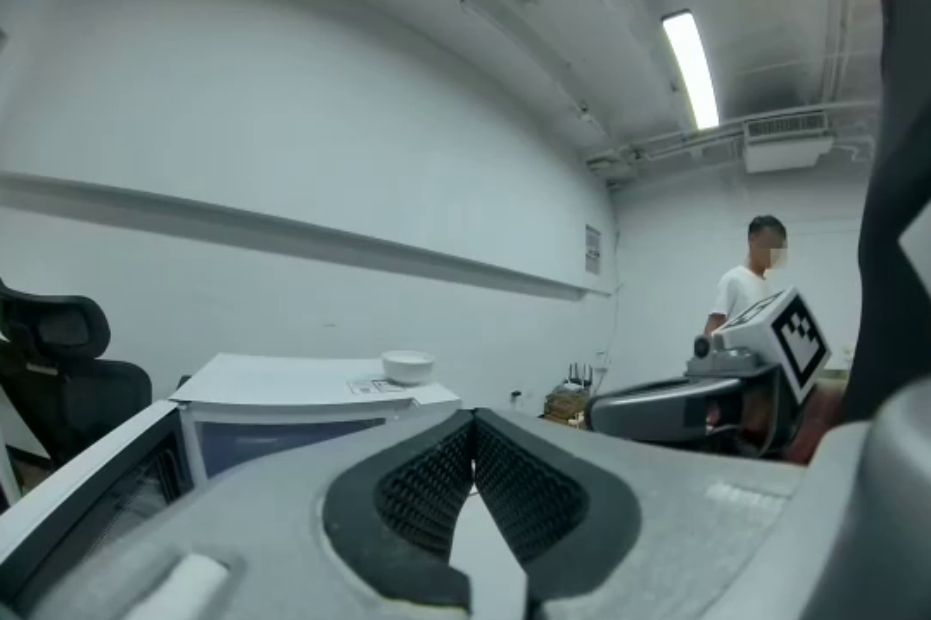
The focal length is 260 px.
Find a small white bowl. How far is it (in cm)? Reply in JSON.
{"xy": [406, 363], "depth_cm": 42.8}
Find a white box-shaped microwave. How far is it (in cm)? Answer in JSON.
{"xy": [301, 406], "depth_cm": 29.9}
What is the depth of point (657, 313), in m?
2.846
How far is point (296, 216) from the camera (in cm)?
107.9
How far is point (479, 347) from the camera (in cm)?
196.4
